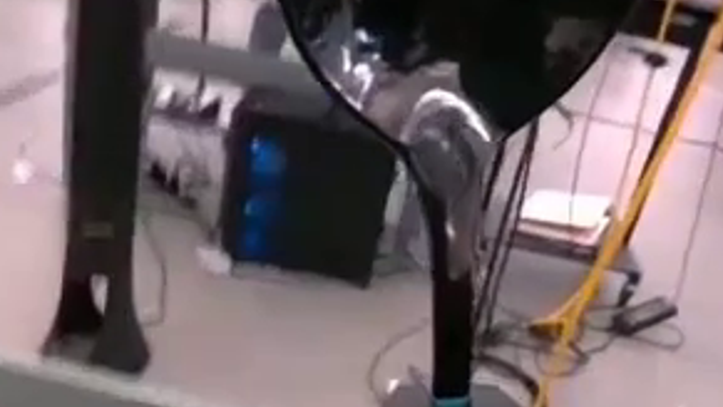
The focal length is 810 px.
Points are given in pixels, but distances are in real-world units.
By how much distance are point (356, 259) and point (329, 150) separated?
13.69 inches

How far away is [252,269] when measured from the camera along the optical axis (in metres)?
2.357

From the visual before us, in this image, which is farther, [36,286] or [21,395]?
[36,286]

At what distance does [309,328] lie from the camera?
2.123m

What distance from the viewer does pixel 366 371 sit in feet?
6.540

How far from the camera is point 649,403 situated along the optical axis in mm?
2098

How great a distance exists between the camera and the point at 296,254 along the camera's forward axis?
7.649 feet

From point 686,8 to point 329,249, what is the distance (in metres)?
1.189

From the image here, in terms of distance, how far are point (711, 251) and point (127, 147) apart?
8.021 ft

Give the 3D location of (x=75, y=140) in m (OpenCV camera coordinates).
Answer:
(-0.547, -0.119, 1.552)

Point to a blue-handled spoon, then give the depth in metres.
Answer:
[441, 197], 0.100 metres

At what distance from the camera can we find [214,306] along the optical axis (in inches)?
84.18

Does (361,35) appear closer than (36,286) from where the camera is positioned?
Yes

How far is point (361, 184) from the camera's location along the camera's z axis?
2.212 m

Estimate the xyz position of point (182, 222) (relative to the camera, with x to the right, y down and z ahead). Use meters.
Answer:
(-0.563, 0.062, 2.532)

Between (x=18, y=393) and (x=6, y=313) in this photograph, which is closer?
(x=18, y=393)

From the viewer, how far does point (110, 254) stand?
5.473 ft

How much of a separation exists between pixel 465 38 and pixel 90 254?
1.669 metres
